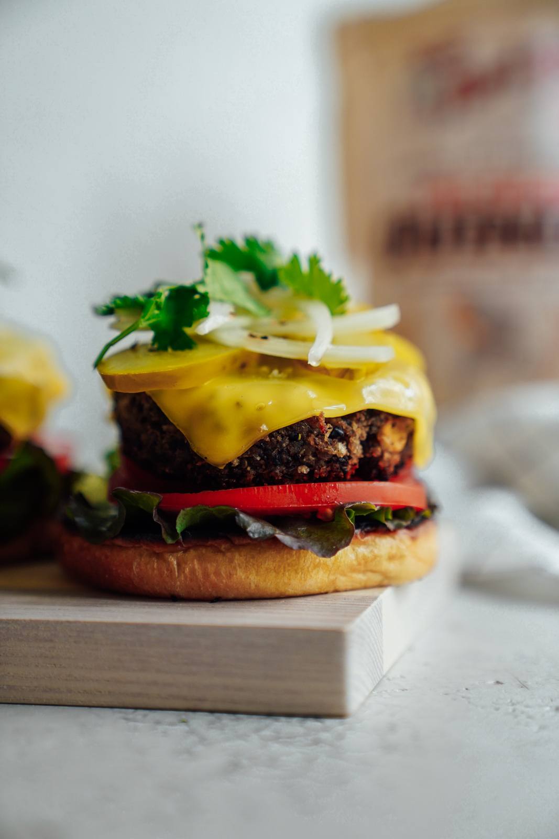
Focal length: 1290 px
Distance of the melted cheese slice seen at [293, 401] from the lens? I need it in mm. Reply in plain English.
354 mm, roughly.
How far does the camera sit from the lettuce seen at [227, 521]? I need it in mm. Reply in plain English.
Depth: 359 mm.
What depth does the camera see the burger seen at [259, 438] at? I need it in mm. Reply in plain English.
About 354 mm.
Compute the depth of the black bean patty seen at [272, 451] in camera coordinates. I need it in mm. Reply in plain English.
The black bean patty seen at [272, 451] sits about 359 mm away.
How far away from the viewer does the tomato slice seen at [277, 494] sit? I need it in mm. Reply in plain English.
Its depth is about 358 mm.
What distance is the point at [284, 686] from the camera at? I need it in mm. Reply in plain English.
332 mm or so.
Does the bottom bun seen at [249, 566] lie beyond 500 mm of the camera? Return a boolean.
False
